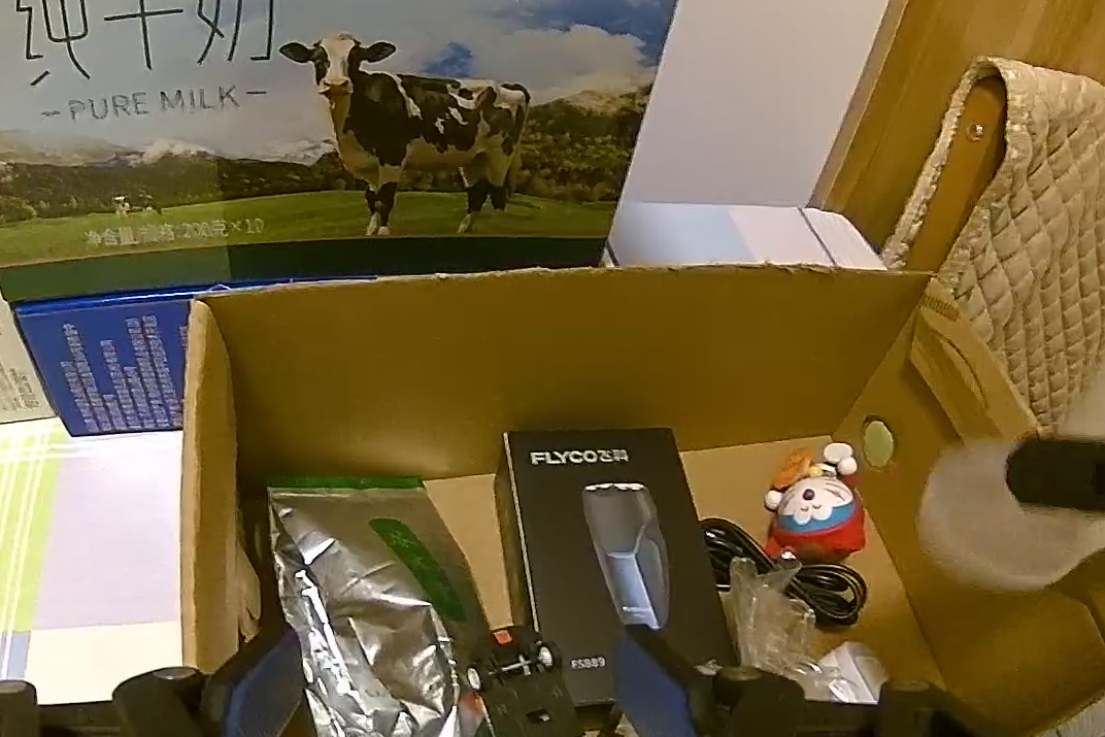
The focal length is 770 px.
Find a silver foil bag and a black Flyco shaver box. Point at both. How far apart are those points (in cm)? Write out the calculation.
Silver foil bag: at (377, 591), depth ≈ 28.6 cm
Black Flyco shaver box: at (600, 526), depth ≈ 31.2 cm
Gap in the image plane ≈ 9.1 cm
Depth gap = 31.2 − 28.6 = 2.6 cm
Straight-line distance = √(gap in the image plane² + depth gap²) = √(9.1² + 2.6²) = 9.5 cm
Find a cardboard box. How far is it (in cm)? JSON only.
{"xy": [211, 28], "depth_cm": 22.0}
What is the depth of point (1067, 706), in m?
0.24
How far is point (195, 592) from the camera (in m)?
0.19
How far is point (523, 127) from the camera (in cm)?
27.3
